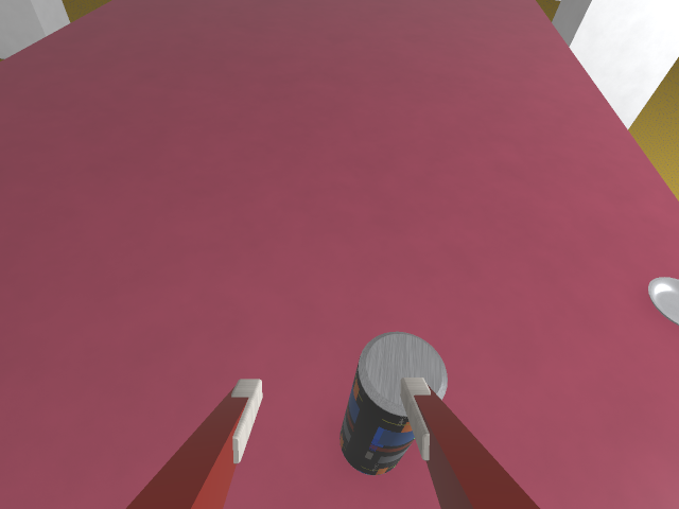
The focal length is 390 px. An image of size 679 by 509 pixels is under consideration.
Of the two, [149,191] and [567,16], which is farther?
[567,16]

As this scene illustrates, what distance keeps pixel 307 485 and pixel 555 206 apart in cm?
49.4

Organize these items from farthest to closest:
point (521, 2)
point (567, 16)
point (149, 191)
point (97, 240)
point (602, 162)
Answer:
point (567, 16), point (521, 2), point (602, 162), point (149, 191), point (97, 240)

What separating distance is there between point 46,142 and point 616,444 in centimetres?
77.1

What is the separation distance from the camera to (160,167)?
549mm

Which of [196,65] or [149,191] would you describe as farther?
[196,65]

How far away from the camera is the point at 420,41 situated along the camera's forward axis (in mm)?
966

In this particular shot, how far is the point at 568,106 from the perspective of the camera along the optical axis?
2.601 feet

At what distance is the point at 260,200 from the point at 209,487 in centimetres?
45.1

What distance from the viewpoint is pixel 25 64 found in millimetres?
715

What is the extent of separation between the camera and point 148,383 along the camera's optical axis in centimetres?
34.4

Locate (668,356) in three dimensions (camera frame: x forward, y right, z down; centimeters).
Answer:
(41.0, 34.4, 10.7)

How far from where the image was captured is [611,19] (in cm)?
143.1

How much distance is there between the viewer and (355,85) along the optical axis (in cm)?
77.4

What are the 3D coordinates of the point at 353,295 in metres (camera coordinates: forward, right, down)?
(0.428, 0.016, 0.044)

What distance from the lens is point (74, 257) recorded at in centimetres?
43.0

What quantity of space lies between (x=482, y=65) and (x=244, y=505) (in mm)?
955
